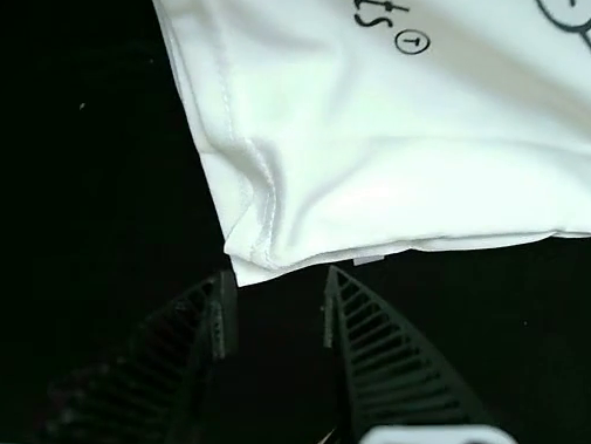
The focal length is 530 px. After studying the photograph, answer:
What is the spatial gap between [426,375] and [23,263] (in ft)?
0.625

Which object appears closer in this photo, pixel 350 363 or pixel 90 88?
pixel 350 363

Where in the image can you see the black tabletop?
(49, 237)

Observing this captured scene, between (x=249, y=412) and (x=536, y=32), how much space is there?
0.206 m

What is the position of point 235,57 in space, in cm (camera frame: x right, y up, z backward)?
(-2.1, 5.7, -18.4)

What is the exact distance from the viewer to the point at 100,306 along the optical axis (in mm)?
235

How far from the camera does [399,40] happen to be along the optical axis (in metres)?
0.186

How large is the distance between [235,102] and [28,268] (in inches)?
4.63

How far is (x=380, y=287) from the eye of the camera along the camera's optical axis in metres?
0.235

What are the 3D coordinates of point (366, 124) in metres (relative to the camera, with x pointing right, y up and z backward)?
(0.027, 0.036, -0.198)

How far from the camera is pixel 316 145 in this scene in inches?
7.83

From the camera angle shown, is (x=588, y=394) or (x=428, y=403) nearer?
(x=428, y=403)

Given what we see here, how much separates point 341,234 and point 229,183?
0.048 meters

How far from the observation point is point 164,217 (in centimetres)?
21.7

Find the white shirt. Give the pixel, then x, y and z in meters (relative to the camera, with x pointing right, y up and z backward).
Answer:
(412, 143), at (0.044, 0.030, -0.202)

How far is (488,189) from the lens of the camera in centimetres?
20.8

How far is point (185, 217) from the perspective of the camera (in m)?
0.217

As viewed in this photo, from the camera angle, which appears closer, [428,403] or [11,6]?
[428,403]

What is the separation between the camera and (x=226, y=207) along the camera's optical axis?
20.8 cm
